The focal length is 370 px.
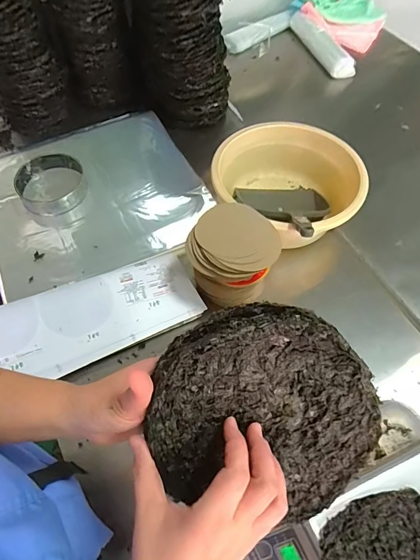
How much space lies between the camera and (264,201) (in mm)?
1048

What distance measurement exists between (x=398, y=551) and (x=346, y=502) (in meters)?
0.062

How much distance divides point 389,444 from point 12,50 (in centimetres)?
129.4

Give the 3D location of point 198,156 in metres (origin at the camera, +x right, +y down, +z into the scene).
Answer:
(-0.048, -0.420, 1.319)

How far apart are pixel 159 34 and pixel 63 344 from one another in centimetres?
81.0

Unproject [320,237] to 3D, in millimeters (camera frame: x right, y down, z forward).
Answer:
(270, -100, 955)

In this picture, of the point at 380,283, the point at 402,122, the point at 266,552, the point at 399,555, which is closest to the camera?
the point at 399,555

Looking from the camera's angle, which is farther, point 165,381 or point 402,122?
point 402,122

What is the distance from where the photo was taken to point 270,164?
1.092 metres

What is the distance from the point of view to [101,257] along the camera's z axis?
0.893 metres

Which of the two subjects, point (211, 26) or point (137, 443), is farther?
point (211, 26)

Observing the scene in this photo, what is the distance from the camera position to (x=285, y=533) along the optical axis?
42.4 centimetres

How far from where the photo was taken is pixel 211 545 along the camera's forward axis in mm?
243

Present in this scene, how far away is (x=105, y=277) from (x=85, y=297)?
0.064 meters

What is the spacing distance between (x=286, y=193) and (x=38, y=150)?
0.775 metres

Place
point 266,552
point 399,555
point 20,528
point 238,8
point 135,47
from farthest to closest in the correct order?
point 238,8
point 135,47
point 266,552
point 399,555
point 20,528

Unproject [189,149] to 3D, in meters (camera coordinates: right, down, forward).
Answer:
(-0.076, -0.434, 1.289)

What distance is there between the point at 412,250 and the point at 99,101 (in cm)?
102.7

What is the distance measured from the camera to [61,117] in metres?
1.186

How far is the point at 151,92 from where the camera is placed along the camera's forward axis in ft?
3.974

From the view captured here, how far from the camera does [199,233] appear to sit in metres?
0.720

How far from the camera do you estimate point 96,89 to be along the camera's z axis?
46.68 inches
